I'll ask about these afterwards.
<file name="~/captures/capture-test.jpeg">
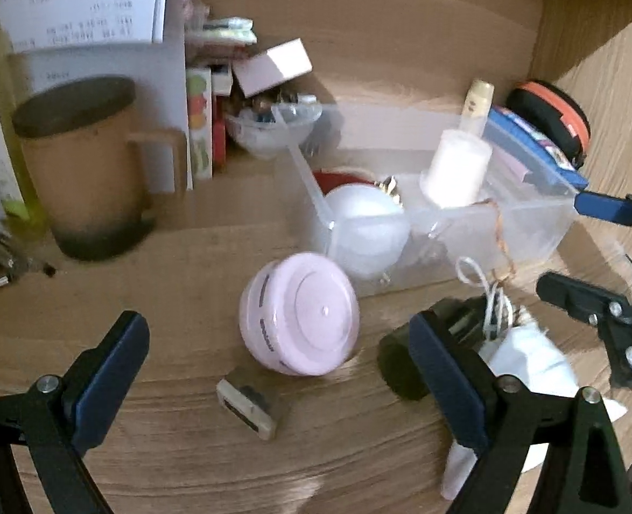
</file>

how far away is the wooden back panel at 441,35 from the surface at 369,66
12.3 cm
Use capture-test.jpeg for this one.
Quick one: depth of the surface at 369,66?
36.8 cm
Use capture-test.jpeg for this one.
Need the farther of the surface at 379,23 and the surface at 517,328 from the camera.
the surface at 379,23
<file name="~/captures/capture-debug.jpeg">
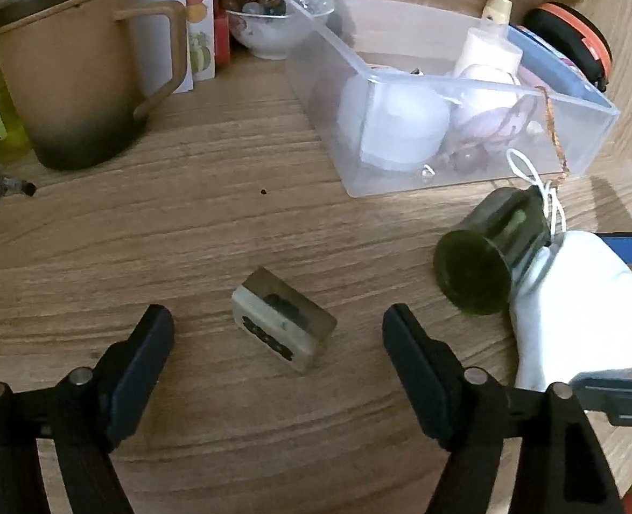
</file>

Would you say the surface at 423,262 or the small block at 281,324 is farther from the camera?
the surface at 423,262
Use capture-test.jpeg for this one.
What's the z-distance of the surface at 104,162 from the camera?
16.0 cm
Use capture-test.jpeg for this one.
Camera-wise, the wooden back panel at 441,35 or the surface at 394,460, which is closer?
the surface at 394,460
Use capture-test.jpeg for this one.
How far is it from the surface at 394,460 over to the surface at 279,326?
9.8 cm
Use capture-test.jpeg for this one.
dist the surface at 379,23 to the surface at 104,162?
35.4 cm
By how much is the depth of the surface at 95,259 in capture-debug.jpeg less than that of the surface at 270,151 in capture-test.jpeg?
18.5 cm
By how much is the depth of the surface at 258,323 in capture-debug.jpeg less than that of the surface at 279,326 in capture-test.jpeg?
3.1 cm
